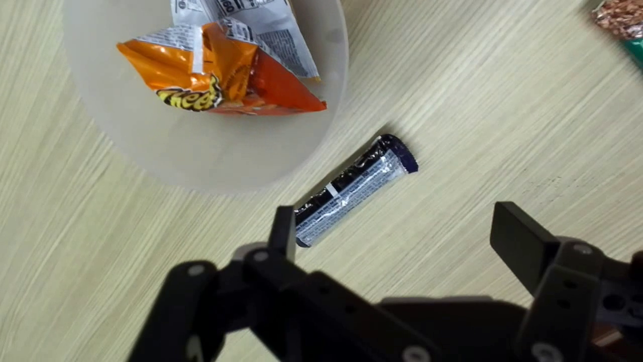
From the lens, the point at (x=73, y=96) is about 37 cm away.
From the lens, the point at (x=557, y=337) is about 7 cm away.
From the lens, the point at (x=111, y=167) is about 39 cm away.
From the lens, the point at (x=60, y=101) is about 37 cm away.
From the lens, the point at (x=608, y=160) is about 33 cm away.
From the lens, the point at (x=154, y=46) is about 25 cm away.
